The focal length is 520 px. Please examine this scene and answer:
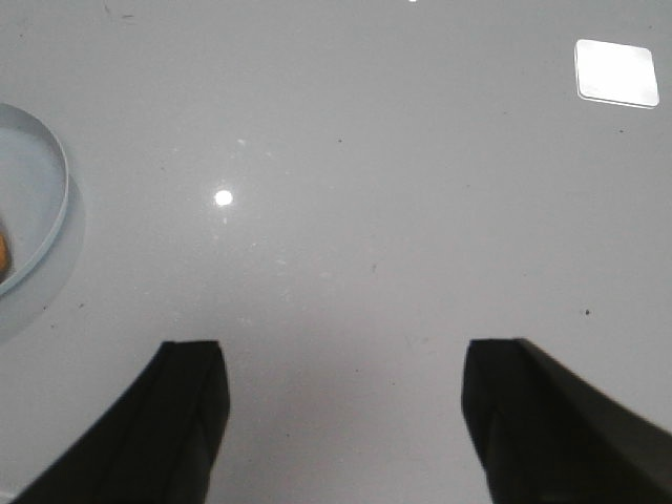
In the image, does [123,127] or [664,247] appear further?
[123,127]

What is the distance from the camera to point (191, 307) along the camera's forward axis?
0.35 metres

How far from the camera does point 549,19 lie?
498 mm

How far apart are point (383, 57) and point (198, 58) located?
0.16m

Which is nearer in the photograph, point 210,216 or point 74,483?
point 74,483

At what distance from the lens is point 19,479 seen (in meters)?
0.30

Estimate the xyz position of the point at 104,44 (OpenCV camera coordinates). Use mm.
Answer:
(-200, -171, 457)

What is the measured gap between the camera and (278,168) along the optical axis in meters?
0.40

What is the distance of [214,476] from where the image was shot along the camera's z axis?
0.30 meters

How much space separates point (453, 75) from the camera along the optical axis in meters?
0.46

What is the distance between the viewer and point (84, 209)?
38.0cm

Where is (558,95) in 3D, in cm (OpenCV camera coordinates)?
(19.5, -12.5, 45.2)

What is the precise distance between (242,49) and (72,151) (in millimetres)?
167

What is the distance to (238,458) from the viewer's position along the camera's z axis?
1.005ft

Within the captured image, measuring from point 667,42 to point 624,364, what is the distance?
1.087ft

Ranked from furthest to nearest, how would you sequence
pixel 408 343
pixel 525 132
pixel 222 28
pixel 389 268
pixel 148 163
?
pixel 222 28, pixel 525 132, pixel 148 163, pixel 389 268, pixel 408 343

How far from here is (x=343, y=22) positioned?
483 millimetres

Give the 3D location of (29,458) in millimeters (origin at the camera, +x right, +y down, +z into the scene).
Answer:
(-175, 126, 301)

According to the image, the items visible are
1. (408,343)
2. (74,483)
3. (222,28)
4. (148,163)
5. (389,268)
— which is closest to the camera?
(74,483)

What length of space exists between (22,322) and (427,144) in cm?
31.8

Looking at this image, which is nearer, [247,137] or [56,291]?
[56,291]

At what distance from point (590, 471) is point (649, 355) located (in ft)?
1.06

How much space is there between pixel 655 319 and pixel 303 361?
0.24m
